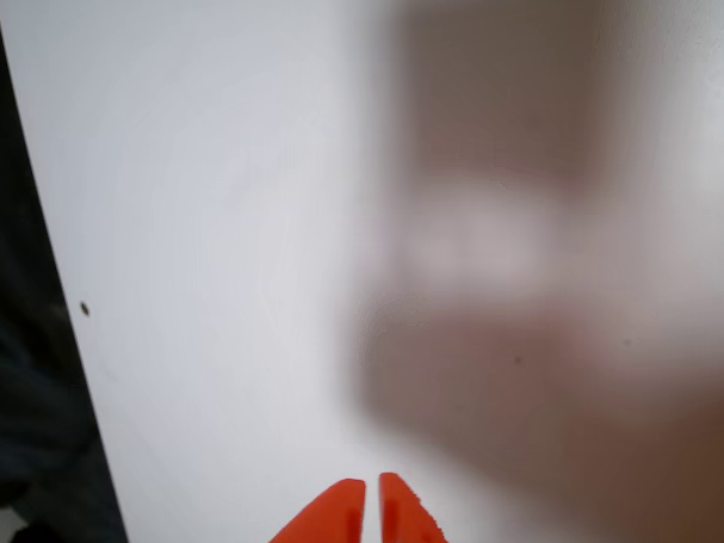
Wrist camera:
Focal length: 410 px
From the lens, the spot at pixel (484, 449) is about 12.0 cm away.
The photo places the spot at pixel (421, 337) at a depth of 11.8 cm.
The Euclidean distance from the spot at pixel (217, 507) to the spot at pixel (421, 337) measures 18.1 cm.
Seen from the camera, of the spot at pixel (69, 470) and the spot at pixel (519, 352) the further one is the spot at pixel (69, 470).
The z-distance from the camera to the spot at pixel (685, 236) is 8.0 cm.
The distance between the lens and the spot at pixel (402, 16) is 9.1 cm.
